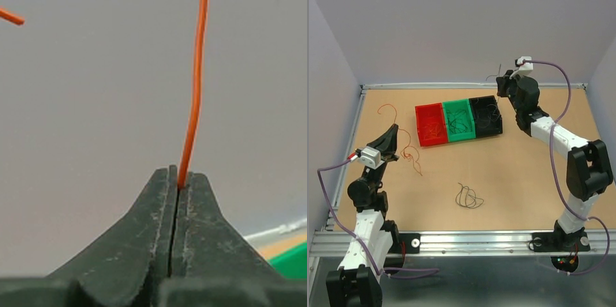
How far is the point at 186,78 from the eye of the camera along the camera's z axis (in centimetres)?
67.2

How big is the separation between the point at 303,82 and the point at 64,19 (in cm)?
33.2

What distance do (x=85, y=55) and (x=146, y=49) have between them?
74 millimetres

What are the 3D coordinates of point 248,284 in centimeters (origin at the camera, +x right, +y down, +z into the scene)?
(0.6, 0.8, 3.5)

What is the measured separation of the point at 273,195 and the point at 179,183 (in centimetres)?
65.8

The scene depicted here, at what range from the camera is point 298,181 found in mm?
769

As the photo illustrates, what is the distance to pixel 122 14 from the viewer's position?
62.5cm

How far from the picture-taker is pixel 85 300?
0.042 meters

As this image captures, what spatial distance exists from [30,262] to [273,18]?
440mm

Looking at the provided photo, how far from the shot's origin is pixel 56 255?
701 mm

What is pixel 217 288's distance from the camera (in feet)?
0.112

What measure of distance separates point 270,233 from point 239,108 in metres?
0.196

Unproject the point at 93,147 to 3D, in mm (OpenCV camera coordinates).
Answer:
(-73, -7, 669)

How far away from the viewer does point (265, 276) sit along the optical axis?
7.4cm

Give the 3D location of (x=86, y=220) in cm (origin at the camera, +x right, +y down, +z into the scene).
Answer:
(-8.4, 8.4, 69.6)

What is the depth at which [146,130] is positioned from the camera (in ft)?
2.231

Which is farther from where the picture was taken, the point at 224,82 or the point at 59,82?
the point at 224,82

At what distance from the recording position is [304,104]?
73.2cm

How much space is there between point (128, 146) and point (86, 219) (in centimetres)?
10.7
